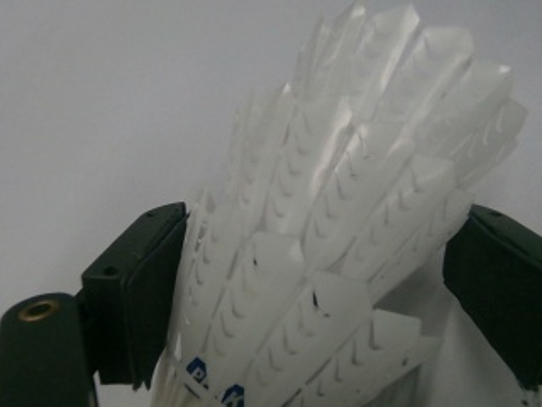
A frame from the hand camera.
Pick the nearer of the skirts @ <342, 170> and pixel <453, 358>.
the skirts @ <342, 170>
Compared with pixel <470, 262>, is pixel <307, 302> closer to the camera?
yes
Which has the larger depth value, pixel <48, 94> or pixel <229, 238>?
pixel <48, 94>
